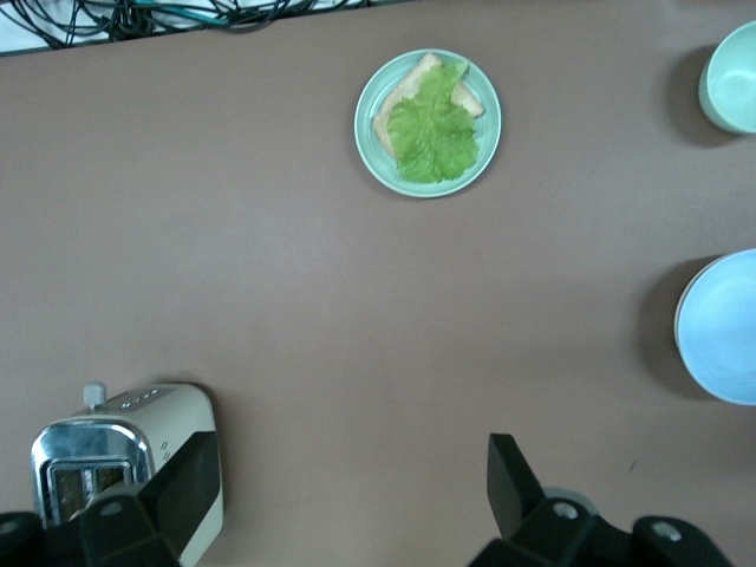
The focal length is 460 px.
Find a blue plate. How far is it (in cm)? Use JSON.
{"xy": [715, 319], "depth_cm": 61.0}
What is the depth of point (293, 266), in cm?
67.1
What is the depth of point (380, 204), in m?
0.66
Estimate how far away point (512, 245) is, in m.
0.64
